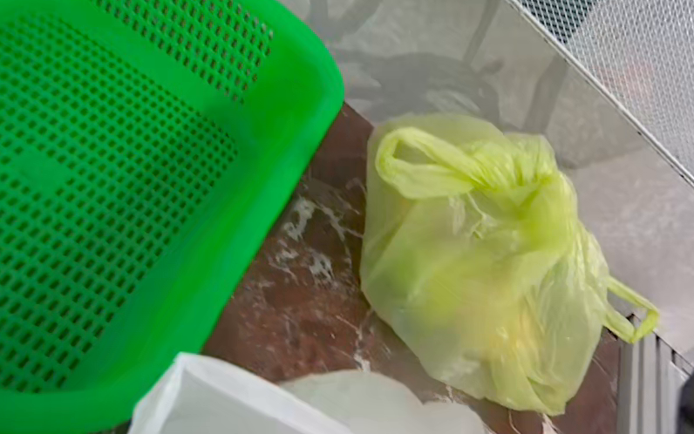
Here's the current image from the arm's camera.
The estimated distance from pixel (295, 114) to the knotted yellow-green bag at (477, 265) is 18.2 centimeters.
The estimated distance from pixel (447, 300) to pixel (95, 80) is 30.4 centimeters.
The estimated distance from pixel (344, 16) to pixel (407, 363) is 40.2 centimeters.
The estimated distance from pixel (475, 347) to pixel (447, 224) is 10.2 centimeters.
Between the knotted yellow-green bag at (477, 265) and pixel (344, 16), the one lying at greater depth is pixel (344, 16).
